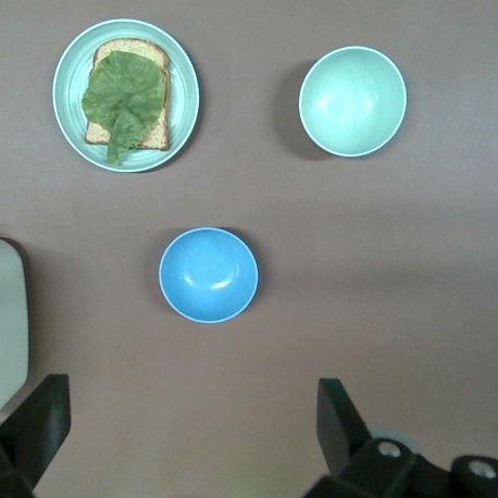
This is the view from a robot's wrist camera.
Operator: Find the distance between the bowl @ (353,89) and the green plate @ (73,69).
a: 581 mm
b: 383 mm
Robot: b
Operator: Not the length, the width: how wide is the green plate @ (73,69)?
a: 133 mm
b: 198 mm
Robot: b
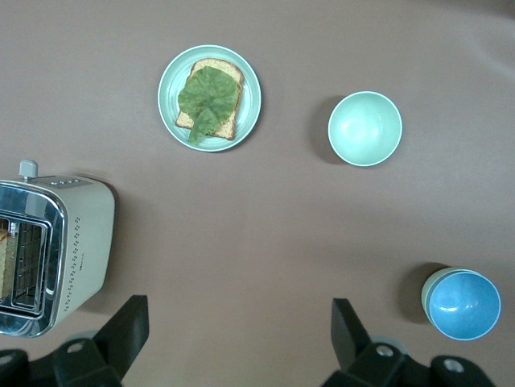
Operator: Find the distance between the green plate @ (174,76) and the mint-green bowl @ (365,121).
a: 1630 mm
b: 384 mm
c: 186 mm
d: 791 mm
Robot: b
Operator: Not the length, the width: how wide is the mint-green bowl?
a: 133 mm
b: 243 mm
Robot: a
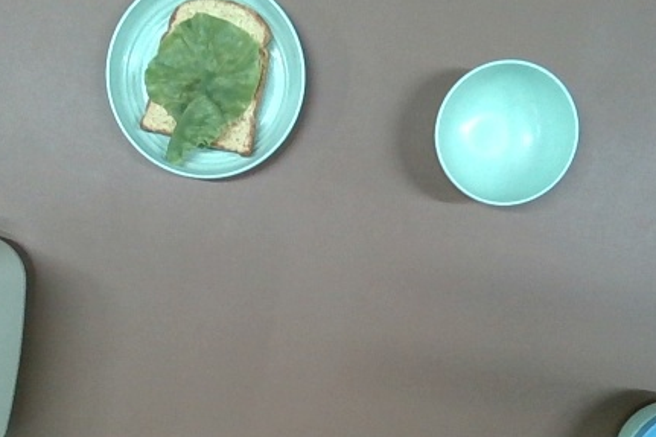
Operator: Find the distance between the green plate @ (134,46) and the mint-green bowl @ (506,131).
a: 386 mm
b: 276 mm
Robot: a
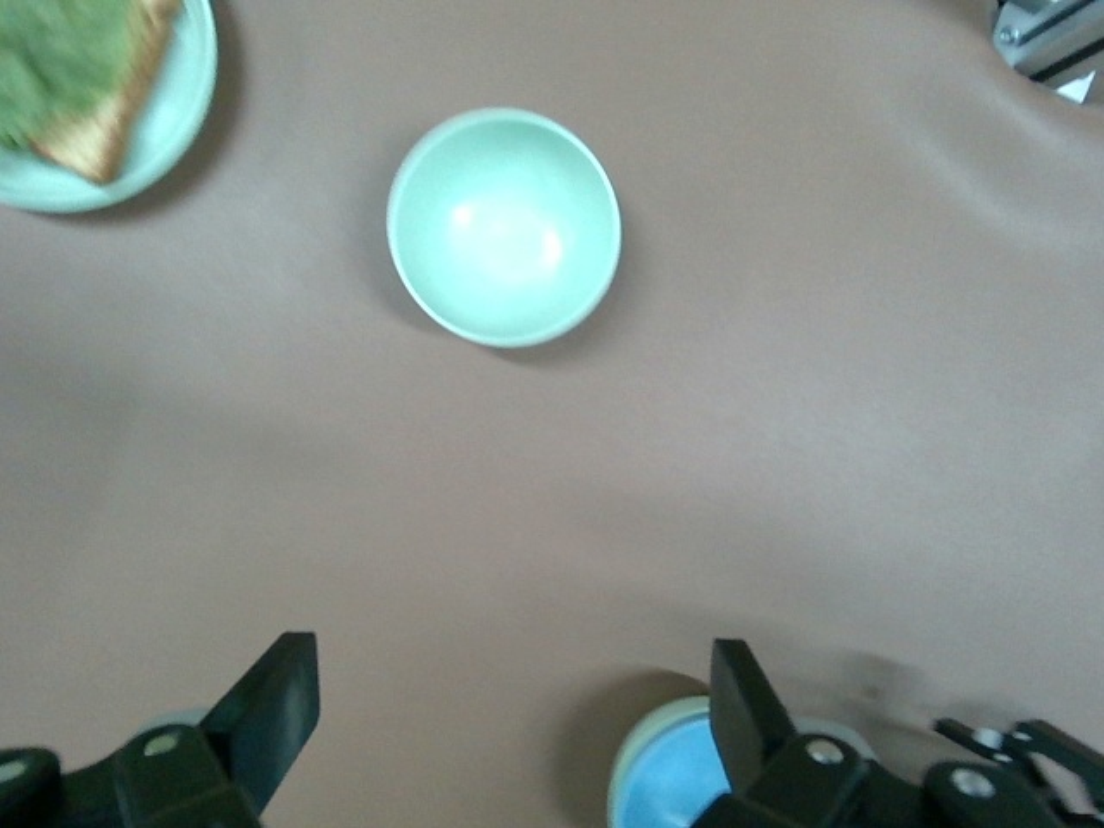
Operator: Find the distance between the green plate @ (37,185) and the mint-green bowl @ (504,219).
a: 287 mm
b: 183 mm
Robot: a
